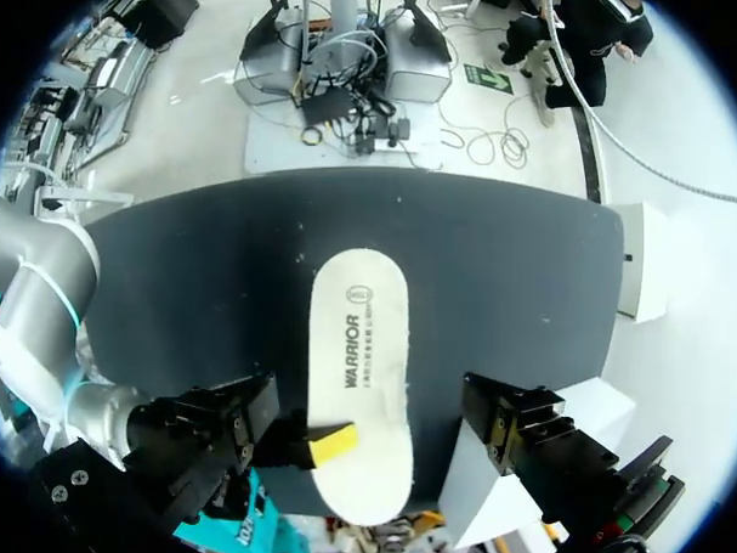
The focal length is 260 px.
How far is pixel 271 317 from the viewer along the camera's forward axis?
0.315 m

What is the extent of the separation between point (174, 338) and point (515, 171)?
1.370m

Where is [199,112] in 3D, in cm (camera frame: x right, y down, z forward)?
(-82.1, -81.8, 86.1)

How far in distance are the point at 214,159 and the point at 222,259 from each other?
923mm

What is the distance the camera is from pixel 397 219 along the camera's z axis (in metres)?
0.308

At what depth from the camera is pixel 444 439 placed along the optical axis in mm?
366

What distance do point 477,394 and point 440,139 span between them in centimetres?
107.4

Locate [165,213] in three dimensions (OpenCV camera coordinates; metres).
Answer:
(-0.299, -0.098, 0.284)

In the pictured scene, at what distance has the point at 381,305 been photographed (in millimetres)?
169

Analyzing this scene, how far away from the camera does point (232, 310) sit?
0.310 meters

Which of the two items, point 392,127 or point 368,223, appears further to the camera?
point 392,127

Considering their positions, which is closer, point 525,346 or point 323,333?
point 323,333

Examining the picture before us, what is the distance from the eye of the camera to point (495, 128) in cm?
98.2

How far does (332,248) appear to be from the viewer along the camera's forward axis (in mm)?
308

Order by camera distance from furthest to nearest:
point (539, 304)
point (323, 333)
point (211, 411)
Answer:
point (539, 304) > point (323, 333) > point (211, 411)

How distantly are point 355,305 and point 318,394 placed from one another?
66 mm

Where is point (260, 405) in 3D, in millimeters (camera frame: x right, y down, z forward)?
(-41, 48, 82)

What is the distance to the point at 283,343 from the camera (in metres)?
0.321

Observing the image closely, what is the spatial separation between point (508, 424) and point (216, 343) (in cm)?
36.8

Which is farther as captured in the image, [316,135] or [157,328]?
[316,135]

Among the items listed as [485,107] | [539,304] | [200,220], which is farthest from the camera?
[485,107]

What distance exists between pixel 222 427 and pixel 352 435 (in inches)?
5.12

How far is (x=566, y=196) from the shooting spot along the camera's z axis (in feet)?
1.047
